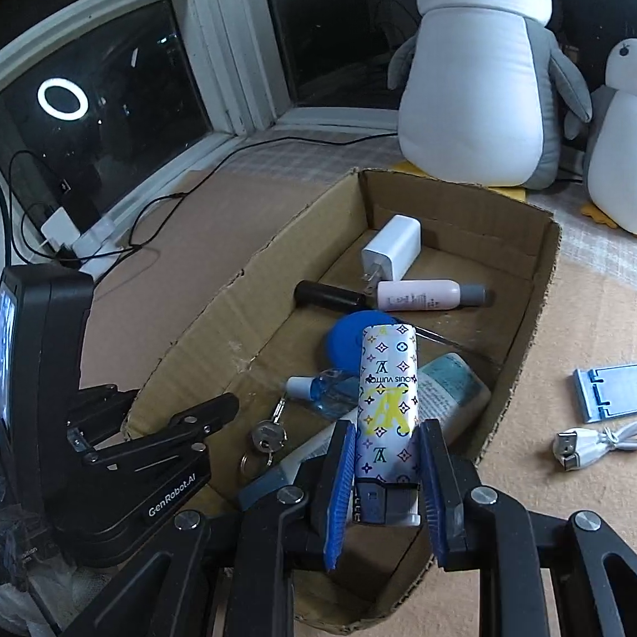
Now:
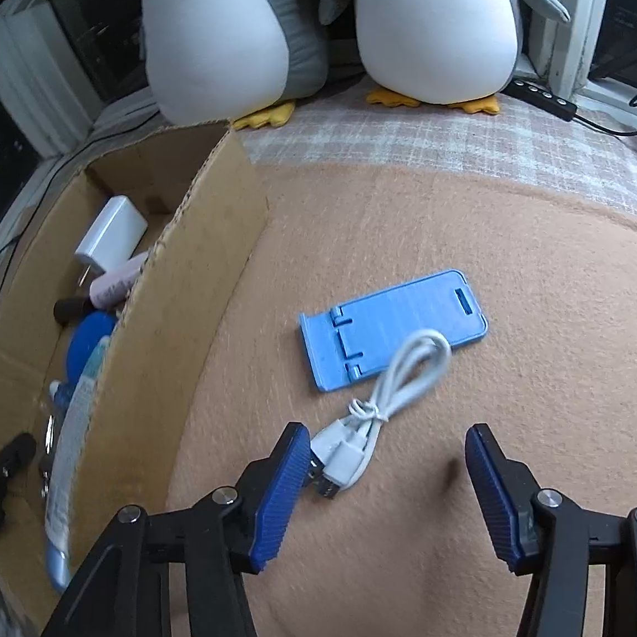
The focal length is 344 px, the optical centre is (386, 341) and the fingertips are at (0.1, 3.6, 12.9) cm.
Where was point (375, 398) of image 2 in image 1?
[618, 430]
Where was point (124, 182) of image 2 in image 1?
[397, 204]
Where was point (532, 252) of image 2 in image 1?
out of view
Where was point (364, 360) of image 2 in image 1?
[610, 407]
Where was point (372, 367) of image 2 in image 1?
[614, 412]
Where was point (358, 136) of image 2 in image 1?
[581, 243]
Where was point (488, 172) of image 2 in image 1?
out of view
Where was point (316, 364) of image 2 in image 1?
[587, 403]
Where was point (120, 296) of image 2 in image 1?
[416, 306]
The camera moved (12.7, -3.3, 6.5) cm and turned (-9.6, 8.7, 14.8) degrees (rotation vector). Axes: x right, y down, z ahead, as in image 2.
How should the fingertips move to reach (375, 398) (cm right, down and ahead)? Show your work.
In image 1: (618, 430)
Lens distortion: too large to triangulate
Depth ≈ 13.4 cm
Right of the camera = (x - centre x) · depth / focal length = (375 - 386) · 13.4 / 344 = -0.4 cm
Down from the camera = (y - centre y) · depth / focal length = (398 - 341) · 13.4 / 344 = 2.2 cm
Offset = (right, down, depth) - fingertips = (-0.4, 2.2, 13.4) - (0.1, 3.6, 12.9) = (-0.5, -1.4, 0.5) cm
Between the fingers? maybe
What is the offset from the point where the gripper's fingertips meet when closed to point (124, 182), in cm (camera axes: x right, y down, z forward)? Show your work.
In image 1: (397, 204)
Lens distortion: too large to triangulate
Depth ≈ 17.4 cm
Right of the camera ≈ -18.9 cm
Down from the camera ≈ -11.5 cm
Offset = (right, down, depth) - fingertips = (-18.9, -11.5, 17.4) - (0.1, 3.6, 12.9) = (-19.0, -15.1, 4.5) cm
Between the fingers? no
